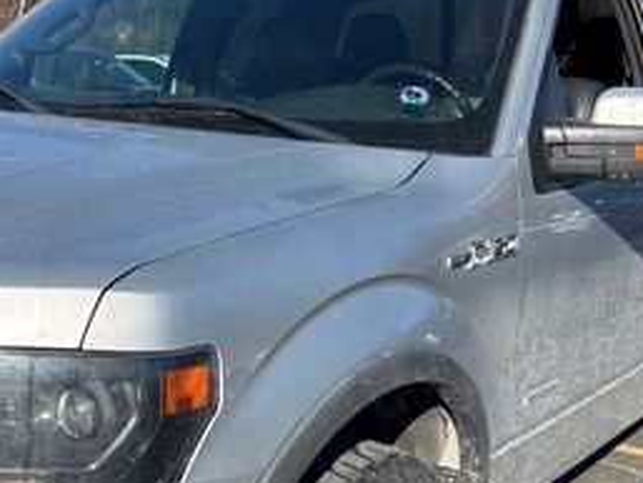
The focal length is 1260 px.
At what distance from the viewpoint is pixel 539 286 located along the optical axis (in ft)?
10.8

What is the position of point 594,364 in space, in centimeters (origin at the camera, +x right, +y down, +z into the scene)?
(79, 36, 375)

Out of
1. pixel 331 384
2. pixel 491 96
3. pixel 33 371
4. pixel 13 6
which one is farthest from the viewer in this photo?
pixel 13 6

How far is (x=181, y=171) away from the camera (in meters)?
2.68

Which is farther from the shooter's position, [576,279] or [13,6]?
[13,6]

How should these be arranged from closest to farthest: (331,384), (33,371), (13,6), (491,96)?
(33,371)
(331,384)
(491,96)
(13,6)

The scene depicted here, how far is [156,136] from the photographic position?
303 centimetres

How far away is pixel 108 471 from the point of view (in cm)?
202

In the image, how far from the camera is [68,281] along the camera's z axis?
2048 mm

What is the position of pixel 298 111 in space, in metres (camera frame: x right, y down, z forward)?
(-0.06, -0.33, 3.29)

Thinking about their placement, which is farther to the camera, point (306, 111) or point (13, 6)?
point (13, 6)

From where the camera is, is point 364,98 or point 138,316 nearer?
point 138,316

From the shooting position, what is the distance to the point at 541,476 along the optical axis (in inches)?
141

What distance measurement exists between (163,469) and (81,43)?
2.05 m

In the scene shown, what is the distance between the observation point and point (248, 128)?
315 centimetres

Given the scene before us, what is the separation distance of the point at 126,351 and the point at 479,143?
139 centimetres

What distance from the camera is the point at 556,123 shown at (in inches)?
130

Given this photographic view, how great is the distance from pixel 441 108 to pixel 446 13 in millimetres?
365

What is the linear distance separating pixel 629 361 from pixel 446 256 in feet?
4.66

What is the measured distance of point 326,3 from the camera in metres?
3.59

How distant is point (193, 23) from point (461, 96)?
0.94 meters

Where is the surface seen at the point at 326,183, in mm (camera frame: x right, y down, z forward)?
(8, -121, 2747)

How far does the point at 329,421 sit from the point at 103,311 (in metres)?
0.56
